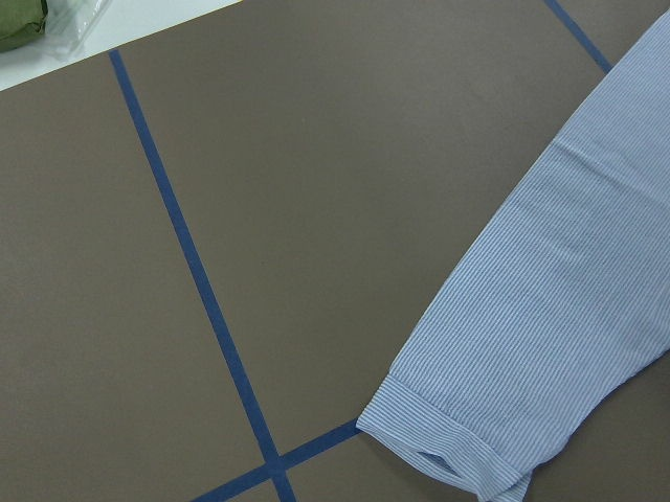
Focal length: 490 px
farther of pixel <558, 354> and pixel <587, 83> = Pixel <587, 83>.
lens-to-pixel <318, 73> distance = 44 centimeters.
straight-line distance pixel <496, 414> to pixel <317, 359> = 13 centimeters.
